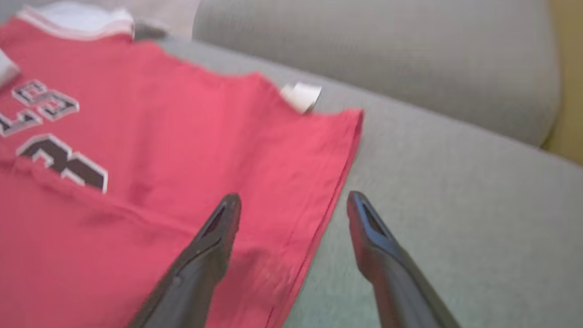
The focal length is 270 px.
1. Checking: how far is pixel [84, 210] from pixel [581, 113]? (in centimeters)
~53.5 centimeters
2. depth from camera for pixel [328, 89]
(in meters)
Looks like 0.268 meters.
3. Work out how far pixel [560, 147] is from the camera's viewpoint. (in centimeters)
Close to 34.8 centimeters.
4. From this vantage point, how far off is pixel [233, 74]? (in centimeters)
25.1 centimeters, roughly.
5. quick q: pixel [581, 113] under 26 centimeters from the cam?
no
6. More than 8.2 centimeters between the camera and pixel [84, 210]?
yes
